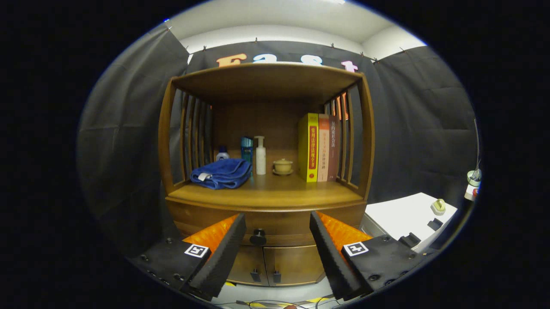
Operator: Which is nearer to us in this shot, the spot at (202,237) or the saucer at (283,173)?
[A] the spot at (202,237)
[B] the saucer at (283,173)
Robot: [A] the spot at (202,237)
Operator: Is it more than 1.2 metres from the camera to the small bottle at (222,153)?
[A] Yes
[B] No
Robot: [B] No
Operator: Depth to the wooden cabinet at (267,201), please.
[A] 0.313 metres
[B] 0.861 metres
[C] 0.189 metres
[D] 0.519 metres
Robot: [A] 0.313 metres
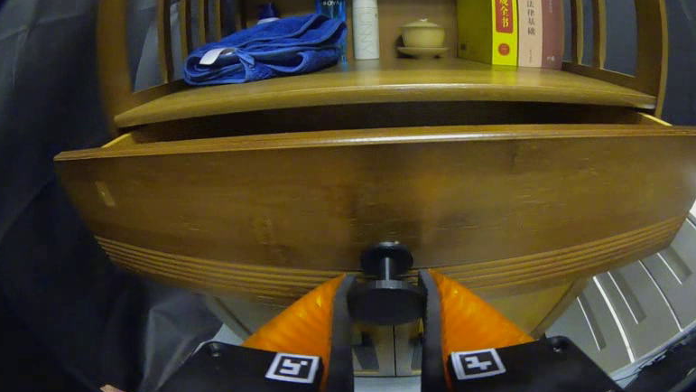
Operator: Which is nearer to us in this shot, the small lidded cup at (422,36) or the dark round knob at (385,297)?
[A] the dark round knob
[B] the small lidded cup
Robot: [A] the dark round knob
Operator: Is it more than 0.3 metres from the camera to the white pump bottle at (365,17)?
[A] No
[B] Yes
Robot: [B] Yes
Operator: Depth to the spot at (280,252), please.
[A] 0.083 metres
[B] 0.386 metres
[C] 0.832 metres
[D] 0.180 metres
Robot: [D] 0.180 metres
